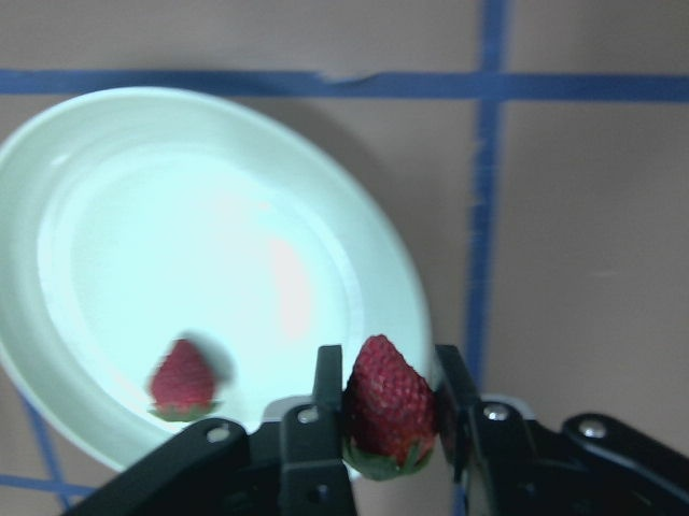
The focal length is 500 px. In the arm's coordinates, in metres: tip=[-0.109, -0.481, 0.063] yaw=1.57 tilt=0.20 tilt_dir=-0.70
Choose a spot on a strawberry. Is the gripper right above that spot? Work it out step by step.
Strawberry: pixel (385, 402)
Where the gripper would land: (389, 378)
Gap right in the image ~ 0.001 m
Gap up in the image ~ 0.007 m, after correcting for the viewing angle (in raw pixels, the point is below the landing spot)
Image right, in the arm's axes = (cos(yaw), sin(yaw)) = (cos(1.57), sin(1.57)) = (0.001, 1.000)
Image up, in the arm's axes = (-sin(yaw), cos(yaw)) = (-1.000, 0.001)
Move = gap right * image right + gap up * image up = 0.001 * (0.001, 1.000) + 0.007 * (-1.000, 0.001) = (-0.007, 0.001) m
Goal = tip + move = (-0.109, -0.481) + (-0.007, 0.001) = (-0.116, -0.480) m
Distance to move = sqrt((-0.007)**2 + 0.001**2) = 0.007 m
Lined up (within 0.02 m)? 0.007 < 0.02, so yes
